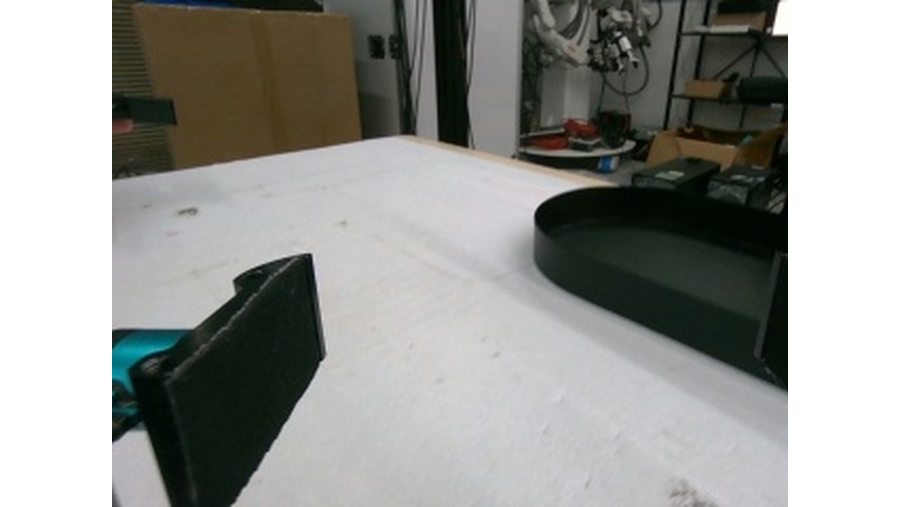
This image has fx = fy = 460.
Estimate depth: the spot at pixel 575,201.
37 centimetres
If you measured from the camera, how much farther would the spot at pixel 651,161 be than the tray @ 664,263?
226 centimetres
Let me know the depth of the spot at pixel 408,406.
20 centimetres
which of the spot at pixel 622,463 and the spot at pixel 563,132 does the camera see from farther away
the spot at pixel 563,132
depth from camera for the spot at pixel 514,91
271 centimetres
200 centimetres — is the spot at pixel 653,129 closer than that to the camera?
no
